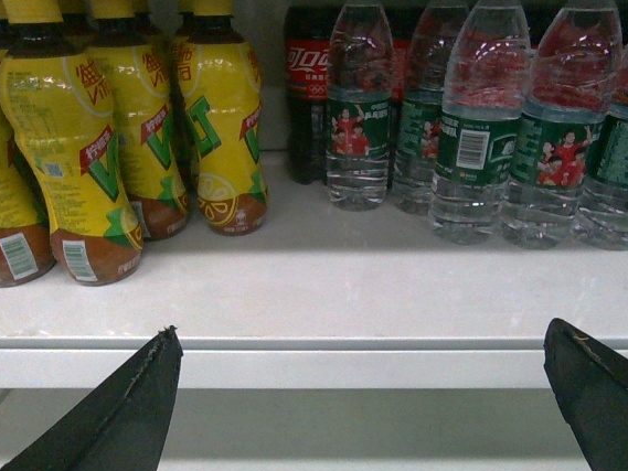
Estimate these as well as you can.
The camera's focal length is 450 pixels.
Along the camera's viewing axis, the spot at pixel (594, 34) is 31.6 centimeters out.
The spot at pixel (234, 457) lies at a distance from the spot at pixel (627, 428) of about 48.3 centimeters.
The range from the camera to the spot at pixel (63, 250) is 32.9 centimeters.
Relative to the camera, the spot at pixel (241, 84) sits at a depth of 35.3 centimeters.
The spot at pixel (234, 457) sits 48.5 centimeters from the camera.
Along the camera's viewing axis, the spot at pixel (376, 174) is 44.9 centimeters out.
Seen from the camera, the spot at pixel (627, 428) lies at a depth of 7.6 centimeters.
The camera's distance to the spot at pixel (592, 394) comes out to 8.3 centimeters.
